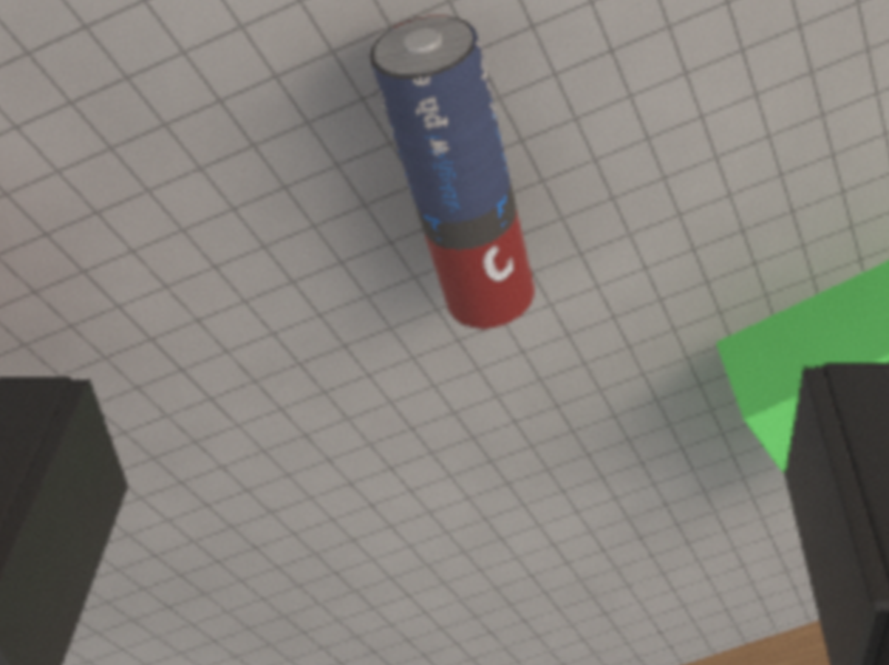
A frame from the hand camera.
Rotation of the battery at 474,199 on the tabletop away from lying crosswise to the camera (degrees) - 78 degrees
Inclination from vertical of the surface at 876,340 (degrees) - 1 degree
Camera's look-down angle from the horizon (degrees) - 43 degrees
